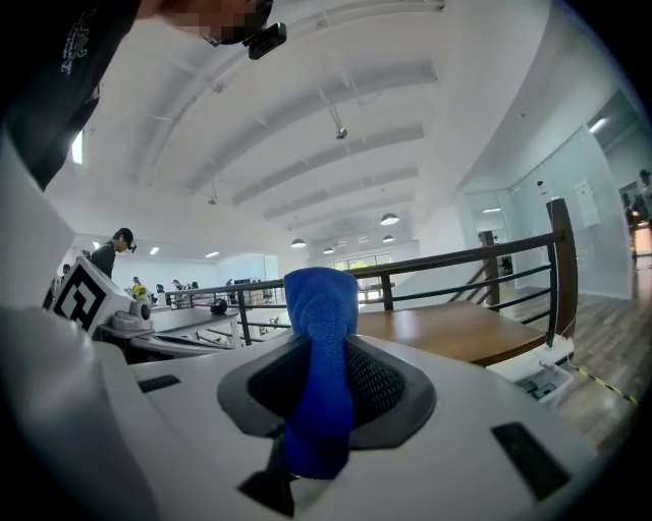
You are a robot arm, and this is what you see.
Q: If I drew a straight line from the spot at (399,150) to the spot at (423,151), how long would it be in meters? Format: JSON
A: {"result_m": 0.60}
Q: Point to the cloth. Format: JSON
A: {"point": [325, 335]}
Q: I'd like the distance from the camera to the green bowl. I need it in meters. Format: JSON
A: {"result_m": null}
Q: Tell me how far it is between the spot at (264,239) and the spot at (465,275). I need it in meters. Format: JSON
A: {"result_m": 5.74}
